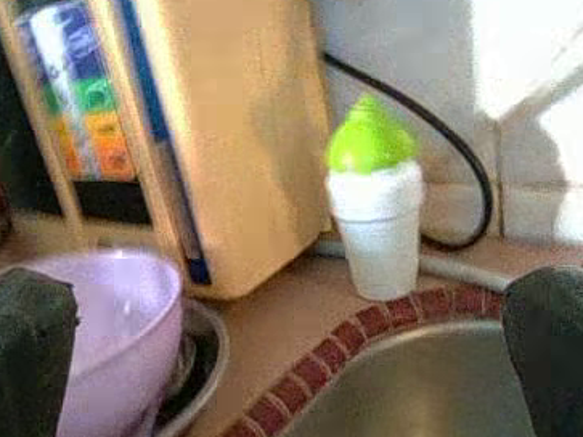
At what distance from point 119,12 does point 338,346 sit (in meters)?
0.21

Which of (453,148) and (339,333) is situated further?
(453,148)

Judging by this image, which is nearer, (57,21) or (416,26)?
(57,21)

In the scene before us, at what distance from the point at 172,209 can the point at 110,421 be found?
133 millimetres

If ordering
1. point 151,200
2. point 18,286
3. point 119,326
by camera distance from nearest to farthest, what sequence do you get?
point 18,286 < point 119,326 < point 151,200

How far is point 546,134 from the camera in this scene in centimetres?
39.3

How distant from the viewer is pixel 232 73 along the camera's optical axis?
36.0 cm

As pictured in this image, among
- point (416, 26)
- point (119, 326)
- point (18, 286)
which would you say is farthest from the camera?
point (416, 26)

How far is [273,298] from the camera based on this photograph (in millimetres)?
409

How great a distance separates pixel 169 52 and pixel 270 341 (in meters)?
0.17

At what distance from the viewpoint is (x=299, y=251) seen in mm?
417

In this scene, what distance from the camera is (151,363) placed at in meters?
0.28

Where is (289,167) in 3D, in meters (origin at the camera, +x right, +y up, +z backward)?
(-0.002, 0.031, -0.407)

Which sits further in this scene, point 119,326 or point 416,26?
point 416,26

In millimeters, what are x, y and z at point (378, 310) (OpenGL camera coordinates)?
(50, -54, -379)

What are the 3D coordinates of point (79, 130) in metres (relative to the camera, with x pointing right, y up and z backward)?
(-0.128, 0.053, -0.383)

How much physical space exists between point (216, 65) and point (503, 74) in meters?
0.17

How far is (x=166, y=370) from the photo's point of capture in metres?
0.29

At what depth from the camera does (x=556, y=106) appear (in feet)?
1.26

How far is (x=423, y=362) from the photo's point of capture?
36.5 centimetres

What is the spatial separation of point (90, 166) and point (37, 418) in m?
0.33

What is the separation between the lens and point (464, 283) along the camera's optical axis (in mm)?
384

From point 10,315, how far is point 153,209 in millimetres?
301
